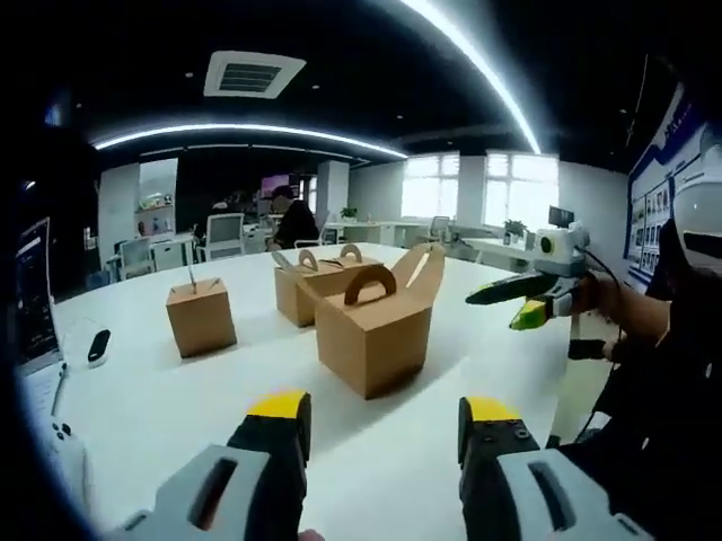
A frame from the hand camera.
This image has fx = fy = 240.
Operator: Which of the point at (234, 352) and the point at (395, 115) is at the front, depth-wise?
Options: the point at (234, 352) | the point at (395, 115)
Robot: the point at (234, 352)
Operator: Looking at this photo, what's the depth of the point at (314, 344)?
Options: 70.1 cm | 32.6 cm
Robot: 32.6 cm
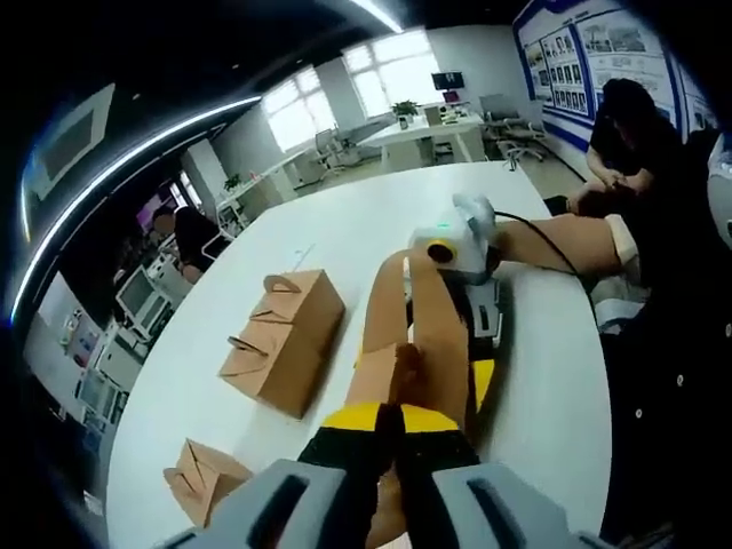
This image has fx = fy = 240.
Operator: Which of the point at (435, 200) and the point at (494, 222) is at the front, depth-wise?
Options: the point at (494, 222) | the point at (435, 200)
Robot: the point at (494, 222)
Operator: Looking at this photo, what's the depth of the point at (512, 304)?
Options: 29.2 cm | 229.0 cm | 58.0 cm | 115.2 cm
Robot: 29.2 cm
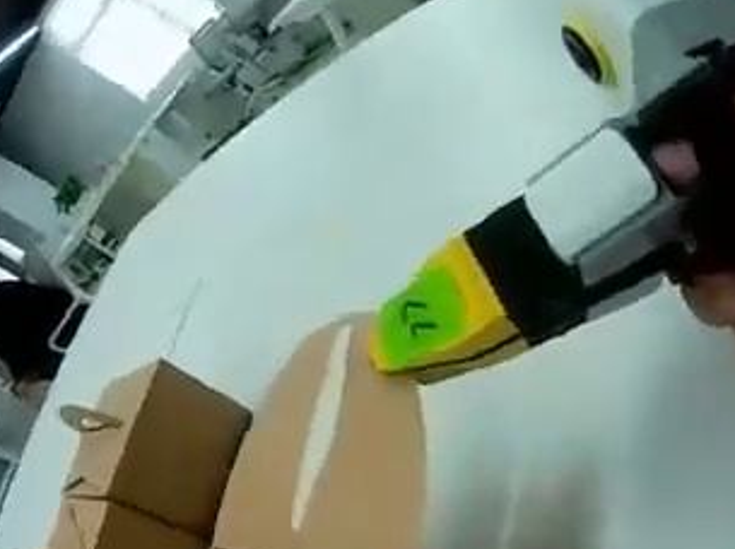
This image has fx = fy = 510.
Operator: Which of the point at (661, 273) and the point at (314, 25) is at the front, depth-wise?
Options: the point at (314, 25) | the point at (661, 273)
Robot: the point at (661, 273)
Operator: Looking at this photo, what's the depth of the point at (172, 494)?
Options: 57.8 cm | 125.3 cm | 26.7 cm | 271.6 cm
Robot: 26.7 cm
